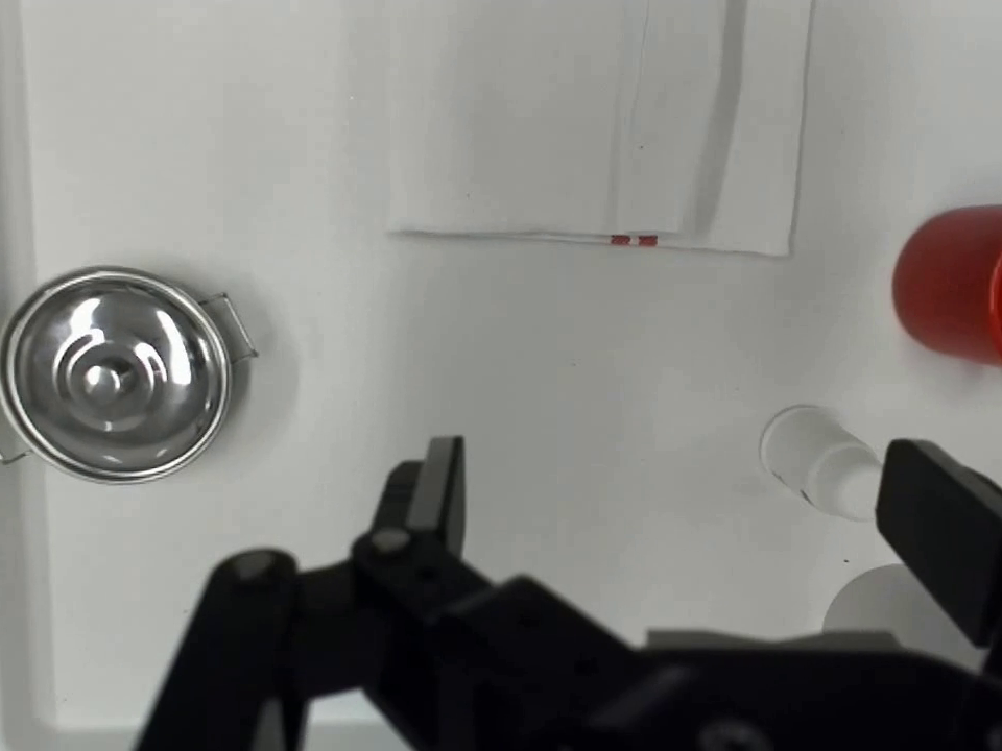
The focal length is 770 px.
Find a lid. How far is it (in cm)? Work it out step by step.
Location: (113, 368)
Edges: (113, 267), (113, 482)
Span in the image = 482 - 267 = 215 px
True span: about 10.3 cm
Depth = focal length * true span / span in the image = 770 * 10.3 / 215 = 36.9 cm
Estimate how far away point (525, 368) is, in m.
0.398
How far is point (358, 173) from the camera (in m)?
0.371
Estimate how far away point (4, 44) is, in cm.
34.2
